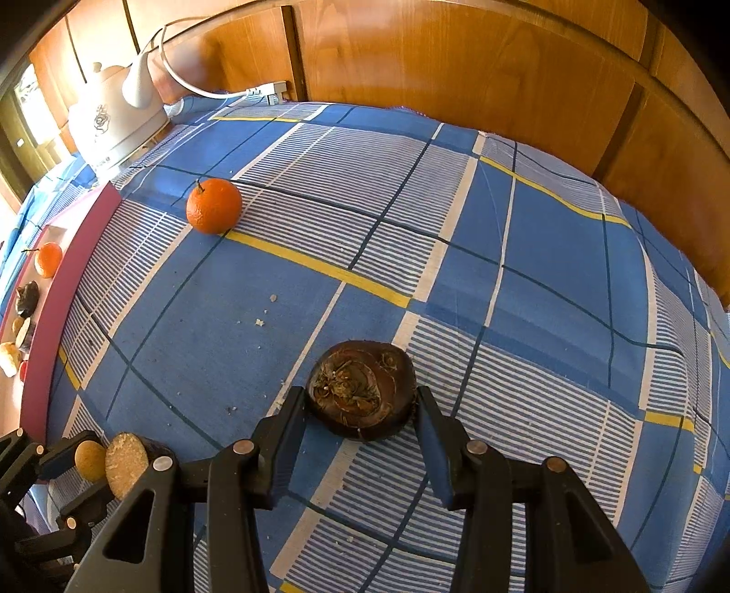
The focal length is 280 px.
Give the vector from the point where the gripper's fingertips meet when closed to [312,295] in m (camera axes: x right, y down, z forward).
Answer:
(-0.026, -0.049, 0.018)

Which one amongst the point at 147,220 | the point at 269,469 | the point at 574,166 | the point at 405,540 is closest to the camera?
the point at 269,469

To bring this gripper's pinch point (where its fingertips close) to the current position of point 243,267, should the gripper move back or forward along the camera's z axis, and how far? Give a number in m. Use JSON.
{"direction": "forward", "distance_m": 0.028}

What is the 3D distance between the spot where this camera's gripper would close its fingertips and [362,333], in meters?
0.030

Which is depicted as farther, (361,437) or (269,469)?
(361,437)

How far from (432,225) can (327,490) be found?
15.7 centimetres

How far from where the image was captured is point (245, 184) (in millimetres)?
192

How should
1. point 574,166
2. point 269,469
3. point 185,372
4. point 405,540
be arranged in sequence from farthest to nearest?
point 574,166
point 185,372
point 405,540
point 269,469

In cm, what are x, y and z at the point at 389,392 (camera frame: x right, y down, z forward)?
(1.1, 2.8, 10.4)

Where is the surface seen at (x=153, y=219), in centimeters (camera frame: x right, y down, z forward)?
(-17.8, -8.6, 18.3)

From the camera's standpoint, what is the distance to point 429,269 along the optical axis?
5.93 inches

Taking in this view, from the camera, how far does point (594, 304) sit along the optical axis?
13.8cm

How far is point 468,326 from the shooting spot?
0.136 m

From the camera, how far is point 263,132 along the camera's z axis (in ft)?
0.757

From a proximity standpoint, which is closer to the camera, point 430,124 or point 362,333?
point 362,333

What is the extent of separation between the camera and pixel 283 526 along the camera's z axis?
97 millimetres

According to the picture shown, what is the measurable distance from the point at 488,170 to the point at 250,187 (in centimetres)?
19.1

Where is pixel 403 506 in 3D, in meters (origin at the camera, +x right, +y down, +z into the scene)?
(0.019, 0.081, 0.101)

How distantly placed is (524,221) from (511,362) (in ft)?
0.352

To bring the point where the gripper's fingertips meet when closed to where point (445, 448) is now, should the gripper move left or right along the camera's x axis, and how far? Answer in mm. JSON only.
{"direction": "right", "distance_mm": 25}

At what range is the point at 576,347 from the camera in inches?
4.99

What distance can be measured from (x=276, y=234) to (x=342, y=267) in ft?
0.171

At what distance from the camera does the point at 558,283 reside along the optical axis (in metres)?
0.144

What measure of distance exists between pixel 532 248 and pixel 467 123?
193mm

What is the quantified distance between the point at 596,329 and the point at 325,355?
0.165 m

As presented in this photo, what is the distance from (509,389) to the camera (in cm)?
12.1

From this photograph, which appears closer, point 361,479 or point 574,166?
point 361,479
